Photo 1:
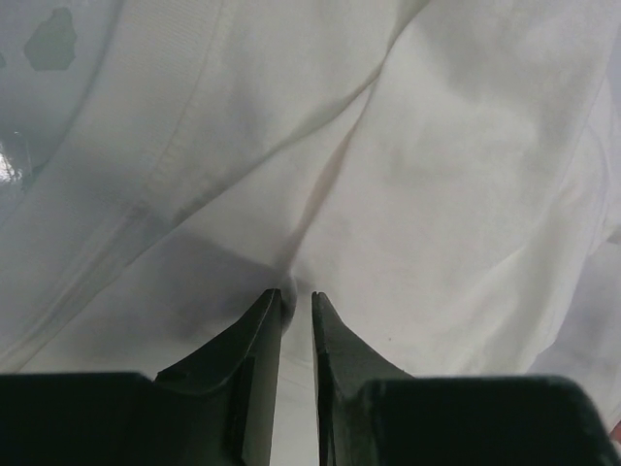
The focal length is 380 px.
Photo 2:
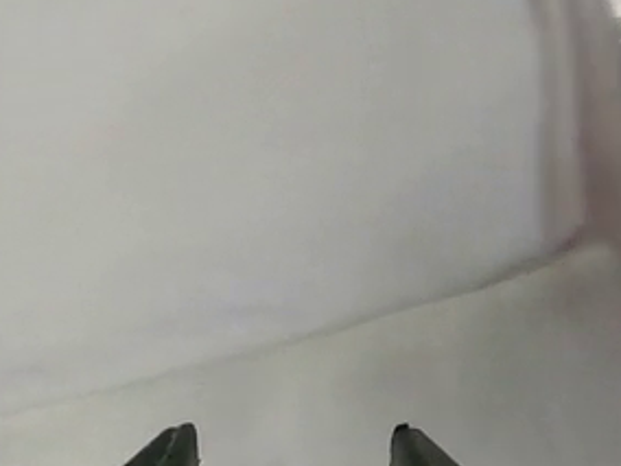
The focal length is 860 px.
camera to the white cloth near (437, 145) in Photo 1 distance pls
I'd estimate 16.3 cm.

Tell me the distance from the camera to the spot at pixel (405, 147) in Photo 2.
Somewhere near 19.7 cm.

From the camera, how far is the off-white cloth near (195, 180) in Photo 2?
That's 22.3 cm.

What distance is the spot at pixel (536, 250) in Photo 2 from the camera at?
18.7 cm from the camera.

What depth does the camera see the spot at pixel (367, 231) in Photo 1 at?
16.6 cm, roughly.

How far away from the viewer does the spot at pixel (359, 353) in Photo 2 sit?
It's roughly 21.0 cm from the lens.

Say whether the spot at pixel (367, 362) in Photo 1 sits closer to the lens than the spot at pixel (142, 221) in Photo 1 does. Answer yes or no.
yes

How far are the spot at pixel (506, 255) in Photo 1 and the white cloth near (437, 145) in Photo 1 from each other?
Around 8.7 cm, point to point.

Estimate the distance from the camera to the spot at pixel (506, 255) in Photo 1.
It's about 21.0 cm away.

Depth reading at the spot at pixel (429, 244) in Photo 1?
18.8 cm.

